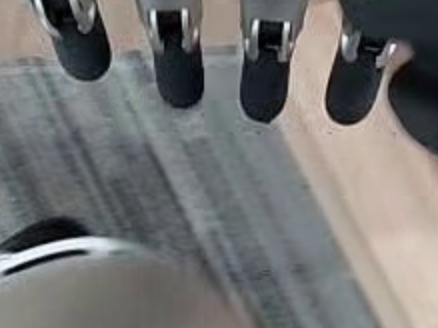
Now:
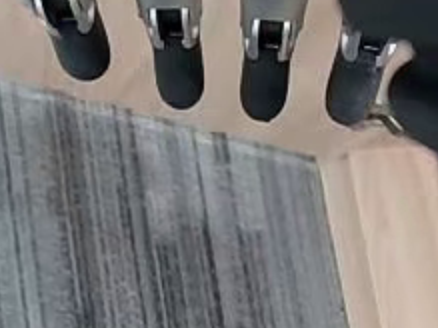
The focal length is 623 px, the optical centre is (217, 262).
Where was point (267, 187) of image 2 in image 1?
hidden
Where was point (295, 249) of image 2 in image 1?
[242, 144]
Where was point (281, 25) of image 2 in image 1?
on the gripper
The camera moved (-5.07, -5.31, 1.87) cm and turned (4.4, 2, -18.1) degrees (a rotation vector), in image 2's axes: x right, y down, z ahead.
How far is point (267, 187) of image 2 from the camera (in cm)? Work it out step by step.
In image 1: hidden, so can't triangulate
Estimated depth ≈ 68.3 cm
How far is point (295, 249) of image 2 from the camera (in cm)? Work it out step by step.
In image 1: (242, 144)
Lens distortion: small
Corrected for the turn = (242, 144) rotated by (-4.4, -2, 18.1) degrees = (248, 202)
Shift in x = 248 − 295 = -47 px
Pixels from centre = 248 − 217 = 31 px
Depth = (focal length × move right − pixels from centre × move ahead) / shift = (623 × (-5.07) − 31 × 1.87) / (-47) = (-3158.61 − 57.97) / (-47) = -3216.58 / (-47) = 68.4 cm
